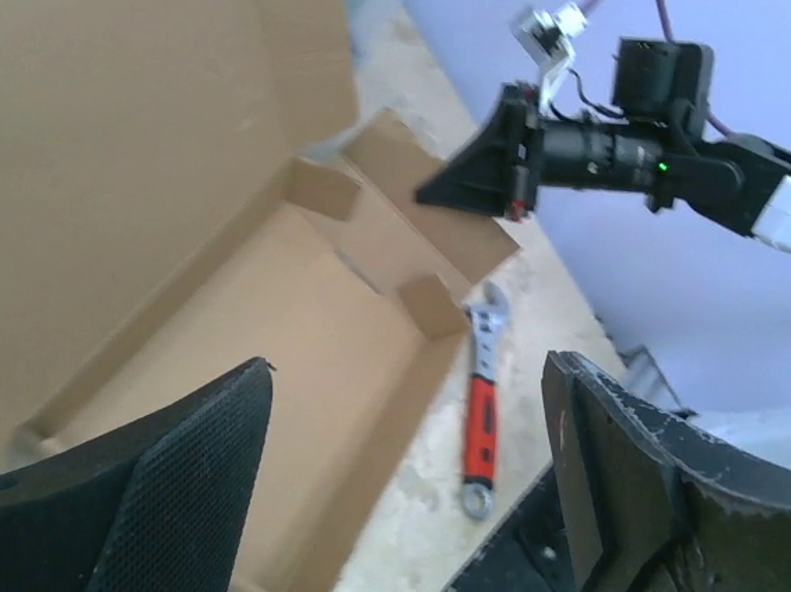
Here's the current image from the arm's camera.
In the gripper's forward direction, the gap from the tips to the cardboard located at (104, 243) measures 5.7 in.
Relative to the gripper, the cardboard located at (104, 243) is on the left.
